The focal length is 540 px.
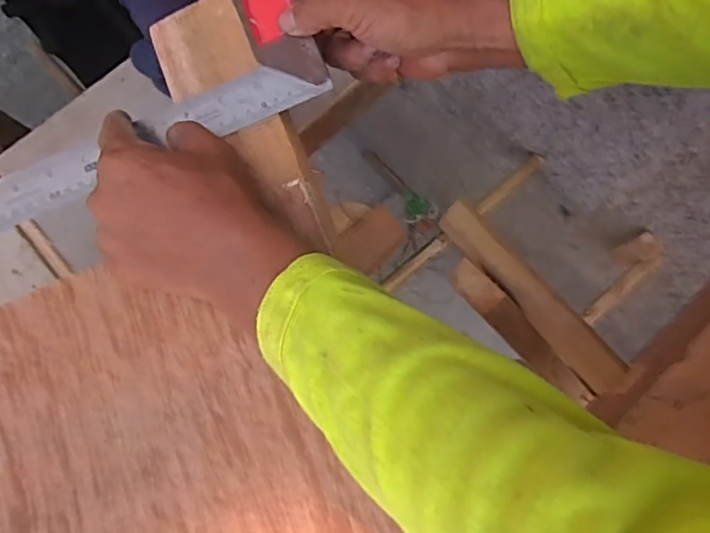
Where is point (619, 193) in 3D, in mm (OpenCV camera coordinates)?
(845, -236, 1666)

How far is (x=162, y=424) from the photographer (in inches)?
12.99

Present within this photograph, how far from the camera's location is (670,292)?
1913 mm

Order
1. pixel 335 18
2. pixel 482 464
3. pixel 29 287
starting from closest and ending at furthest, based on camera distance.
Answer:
pixel 482 464 → pixel 335 18 → pixel 29 287

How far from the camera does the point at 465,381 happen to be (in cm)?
21.3

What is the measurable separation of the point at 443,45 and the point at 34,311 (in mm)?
303

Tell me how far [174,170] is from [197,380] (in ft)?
0.40

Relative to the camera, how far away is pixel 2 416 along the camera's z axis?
0.35 metres

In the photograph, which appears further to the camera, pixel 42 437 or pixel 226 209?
pixel 42 437

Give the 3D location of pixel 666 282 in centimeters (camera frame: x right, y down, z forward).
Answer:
(113.8, 5.7, 191.7)

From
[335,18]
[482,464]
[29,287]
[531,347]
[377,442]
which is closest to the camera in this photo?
[482,464]

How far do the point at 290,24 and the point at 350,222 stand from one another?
310 millimetres

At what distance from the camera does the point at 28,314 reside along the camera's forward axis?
0.36m

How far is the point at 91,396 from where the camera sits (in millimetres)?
340

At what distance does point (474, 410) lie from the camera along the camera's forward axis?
201 mm

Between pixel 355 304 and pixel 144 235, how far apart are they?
0.13 meters

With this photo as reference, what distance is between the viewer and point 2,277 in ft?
1.96

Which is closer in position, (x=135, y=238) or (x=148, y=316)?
(x=135, y=238)

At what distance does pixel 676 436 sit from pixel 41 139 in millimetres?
667

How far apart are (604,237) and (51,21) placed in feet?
6.04

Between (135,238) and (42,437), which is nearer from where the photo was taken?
(135,238)

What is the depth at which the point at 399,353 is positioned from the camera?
0.23 m

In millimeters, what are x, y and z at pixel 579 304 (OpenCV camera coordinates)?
(1154, 190, 2726)
